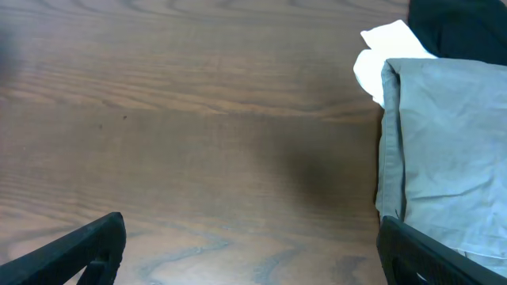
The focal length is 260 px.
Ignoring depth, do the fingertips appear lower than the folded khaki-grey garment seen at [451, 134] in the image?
Yes.
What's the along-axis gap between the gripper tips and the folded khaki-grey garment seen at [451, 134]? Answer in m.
0.201 m.
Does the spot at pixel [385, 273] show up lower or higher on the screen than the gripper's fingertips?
The spot at pixel [385, 273] is lower in the photo.
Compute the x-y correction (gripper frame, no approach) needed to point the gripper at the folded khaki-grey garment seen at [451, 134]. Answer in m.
It's 0.232 m to the right and 0.045 m down in the gripper's frame.
